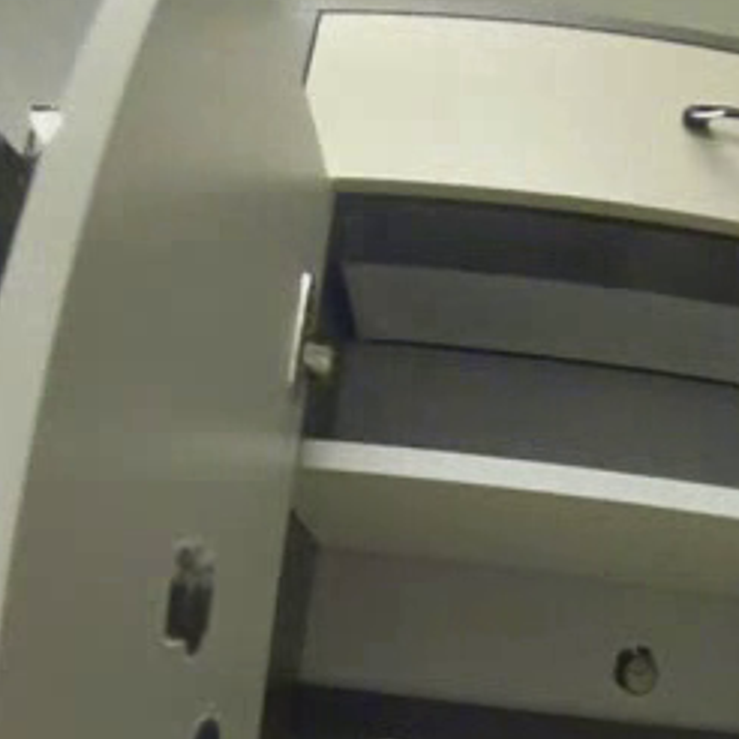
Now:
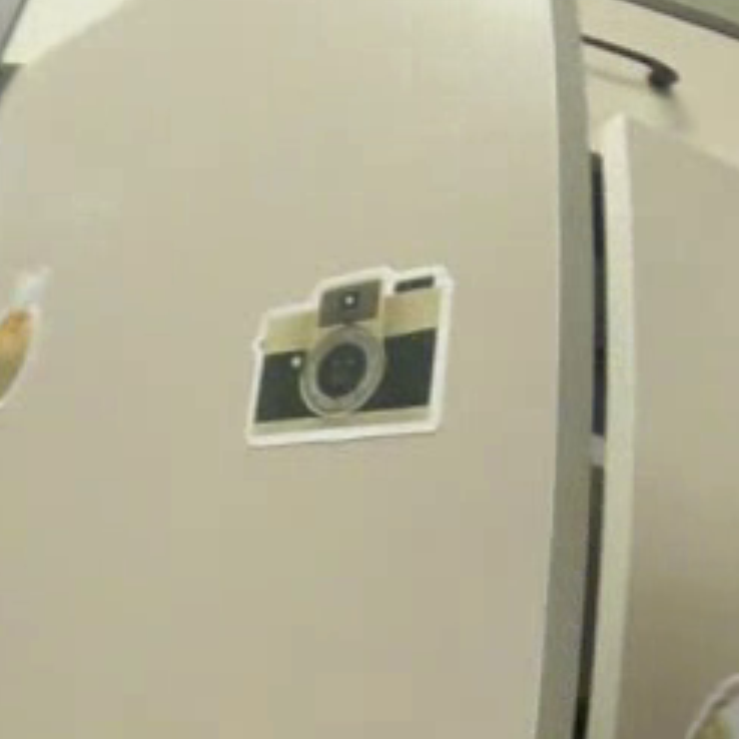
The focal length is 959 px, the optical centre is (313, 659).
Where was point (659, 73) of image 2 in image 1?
out of view
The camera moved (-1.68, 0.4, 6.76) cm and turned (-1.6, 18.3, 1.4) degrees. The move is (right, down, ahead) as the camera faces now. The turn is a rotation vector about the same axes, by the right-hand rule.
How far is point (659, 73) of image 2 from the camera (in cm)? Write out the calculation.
In image 1: out of view, so can't triangulate
Depth: about 36.9 cm
